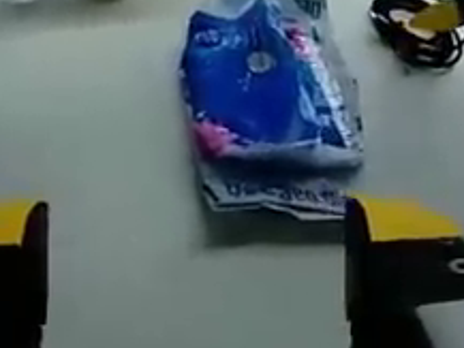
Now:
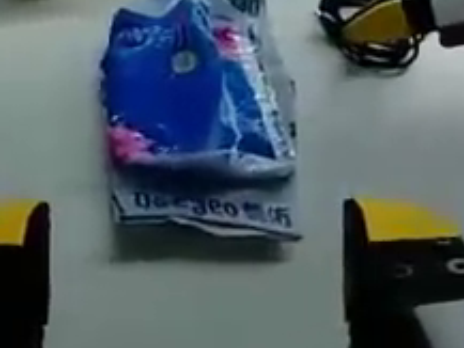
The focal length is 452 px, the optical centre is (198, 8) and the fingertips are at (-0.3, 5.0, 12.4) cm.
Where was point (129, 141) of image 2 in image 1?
[215, 135]
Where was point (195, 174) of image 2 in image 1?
[279, 164]
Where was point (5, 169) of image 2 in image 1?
[86, 165]
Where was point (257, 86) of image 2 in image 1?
[325, 83]
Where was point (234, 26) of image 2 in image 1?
[299, 28]
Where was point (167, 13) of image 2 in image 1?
[241, 16]
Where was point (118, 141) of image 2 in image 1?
[206, 136]
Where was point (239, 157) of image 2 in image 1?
[321, 147]
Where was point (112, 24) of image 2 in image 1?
[189, 26]
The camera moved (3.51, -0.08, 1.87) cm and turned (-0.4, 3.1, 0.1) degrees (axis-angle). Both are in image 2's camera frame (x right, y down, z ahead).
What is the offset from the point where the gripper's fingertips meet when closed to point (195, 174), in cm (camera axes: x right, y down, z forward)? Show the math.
Same point in image 1: (279, 164)
Lens distortion: too large to triangulate
Estimated depth ≈ 23.0 cm
Right of the camera ≈ -0.1 cm
Down from the camera ≈ 8.9 cm
Offset = (right, down, depth) - fingertips = (-0.1, 8.9, 23.0) - (-0.3, 5.0, 12.4) = (0.2, 3.9, 10.6) cm
If I closed now, would that point be between the fingertips? no
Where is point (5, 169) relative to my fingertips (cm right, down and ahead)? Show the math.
Same point in image 1: (86, 165)
Lens distortion: too large to triangulate
Estimated depth ≈ 22.5 cm
Right of the camera ≈ -10.8 cm
Down from the camera ≈ 9.1 cm
Offset = (right, down, depth) - fingertips = (-10.8, 9.1, 22.5) - (-0.3, 5.0, 12.4) = (-10.5, 4.1, 10.1) cm
If I closed now, would that point be between the fingertips? no
